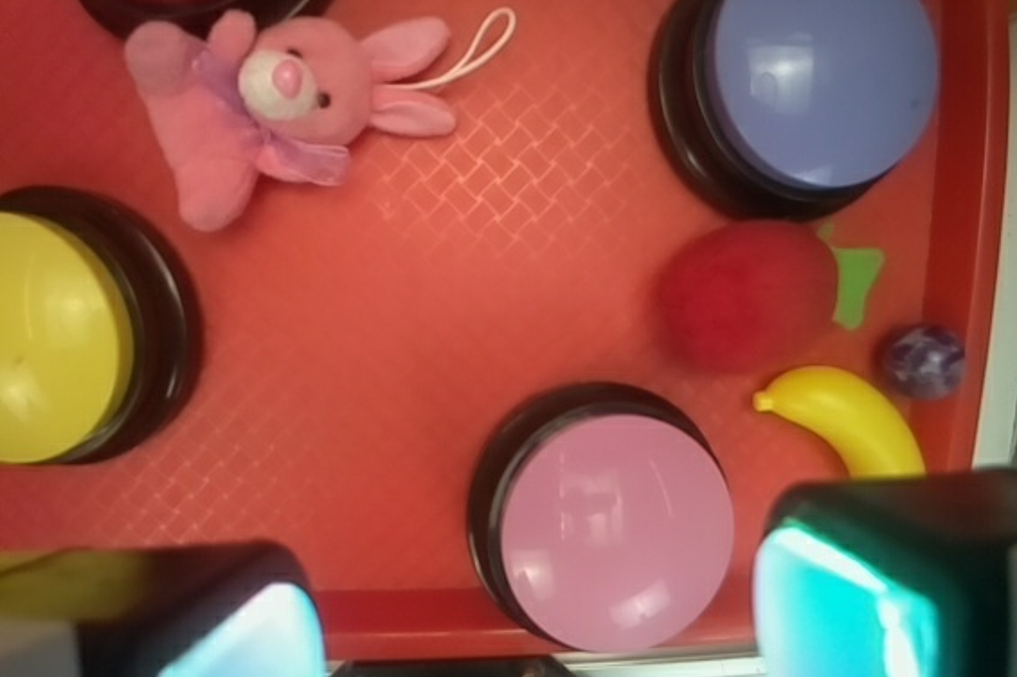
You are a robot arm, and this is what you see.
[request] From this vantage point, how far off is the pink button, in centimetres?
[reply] approx. 17.1 centimeters
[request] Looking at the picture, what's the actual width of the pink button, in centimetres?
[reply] approx. 8.0 centimeters
